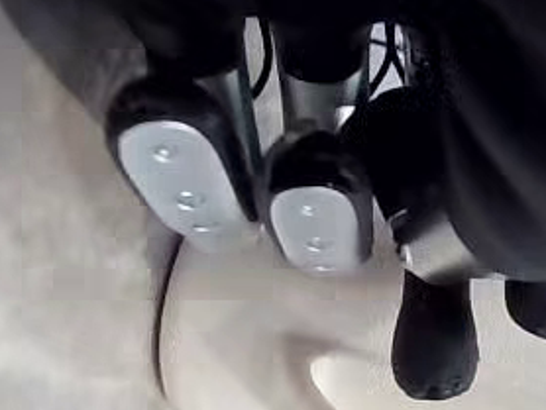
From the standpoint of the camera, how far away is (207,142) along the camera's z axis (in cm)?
9.4

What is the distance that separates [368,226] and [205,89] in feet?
0.106

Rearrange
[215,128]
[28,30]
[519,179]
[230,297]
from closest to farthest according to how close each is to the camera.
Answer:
[519,179], [215,128], [28,30], [230,297]

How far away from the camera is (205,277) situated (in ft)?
0.534

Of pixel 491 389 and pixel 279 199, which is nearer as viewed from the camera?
pixel 279 199

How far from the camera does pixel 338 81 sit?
4.73 inches

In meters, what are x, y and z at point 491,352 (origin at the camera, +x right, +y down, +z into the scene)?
(0.051, 0.035, 0.131)

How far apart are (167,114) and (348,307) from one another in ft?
0.235

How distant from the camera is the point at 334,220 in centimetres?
9.6

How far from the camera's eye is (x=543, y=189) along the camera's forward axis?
6.3 centimetres

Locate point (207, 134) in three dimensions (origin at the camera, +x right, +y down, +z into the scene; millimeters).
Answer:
(-9, -10, 93)

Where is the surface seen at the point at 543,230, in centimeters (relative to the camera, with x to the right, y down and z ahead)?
(3.3, 0.3, 6.8)

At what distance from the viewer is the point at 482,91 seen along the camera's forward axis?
0.065 meters

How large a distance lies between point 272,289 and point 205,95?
7.1cm

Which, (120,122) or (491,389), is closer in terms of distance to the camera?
(120,122)

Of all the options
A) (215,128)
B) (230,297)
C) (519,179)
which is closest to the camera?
(519,179)

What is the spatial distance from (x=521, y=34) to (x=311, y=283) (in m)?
0.100

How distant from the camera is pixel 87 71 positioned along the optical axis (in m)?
0.134

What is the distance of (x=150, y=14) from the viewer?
0.305 ft

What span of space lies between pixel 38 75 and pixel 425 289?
0.265 ft

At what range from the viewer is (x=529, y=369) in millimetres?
128

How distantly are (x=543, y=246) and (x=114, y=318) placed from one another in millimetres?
119
